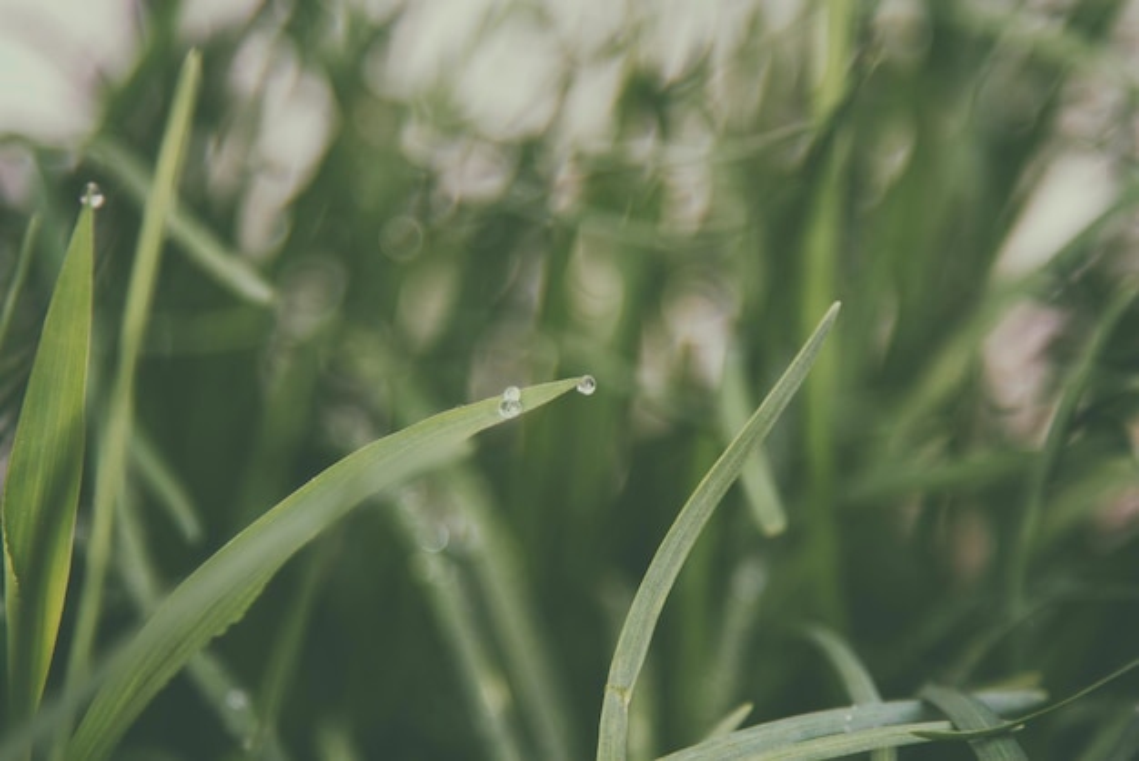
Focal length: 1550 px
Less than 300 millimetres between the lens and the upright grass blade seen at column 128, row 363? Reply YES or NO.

YES.

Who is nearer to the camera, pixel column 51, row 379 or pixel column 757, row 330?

Pixel column 51, row 379.

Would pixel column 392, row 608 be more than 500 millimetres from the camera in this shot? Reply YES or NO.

NO.

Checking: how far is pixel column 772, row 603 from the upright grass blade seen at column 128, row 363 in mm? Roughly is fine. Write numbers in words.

One hundred twenty-two millimetres.

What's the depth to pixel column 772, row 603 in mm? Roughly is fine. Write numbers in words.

Two hundred sixty-two millimetres.

